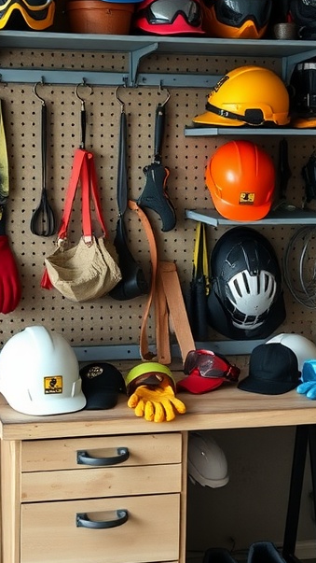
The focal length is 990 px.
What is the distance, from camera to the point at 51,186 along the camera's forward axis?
369 centimetres

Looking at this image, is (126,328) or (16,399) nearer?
(16,399)

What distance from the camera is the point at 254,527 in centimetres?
422

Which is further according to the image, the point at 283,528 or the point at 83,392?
the point at 283,528

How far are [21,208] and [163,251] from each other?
1.89ft

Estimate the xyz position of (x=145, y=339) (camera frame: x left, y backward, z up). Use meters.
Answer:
(0.05, -3.77, -0.22)

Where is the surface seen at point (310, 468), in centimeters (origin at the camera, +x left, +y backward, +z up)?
(-64, -413, -77)

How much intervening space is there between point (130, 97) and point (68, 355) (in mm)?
1057

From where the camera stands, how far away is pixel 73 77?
143 inches

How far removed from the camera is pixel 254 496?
13.8 feet

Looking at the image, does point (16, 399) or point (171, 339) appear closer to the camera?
point (16, 399)

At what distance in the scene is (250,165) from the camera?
3520 mm

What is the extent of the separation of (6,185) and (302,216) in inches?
42.7

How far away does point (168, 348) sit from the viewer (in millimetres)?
3794

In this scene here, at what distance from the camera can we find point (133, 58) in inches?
143

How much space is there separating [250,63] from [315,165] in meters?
0.48

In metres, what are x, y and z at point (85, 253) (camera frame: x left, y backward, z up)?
(0.27, -3.61, 0.10)

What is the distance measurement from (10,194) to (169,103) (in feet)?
2.30

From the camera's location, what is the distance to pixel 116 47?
3548 mm

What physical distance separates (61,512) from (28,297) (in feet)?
2.91

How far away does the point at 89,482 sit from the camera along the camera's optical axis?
3.18 meters
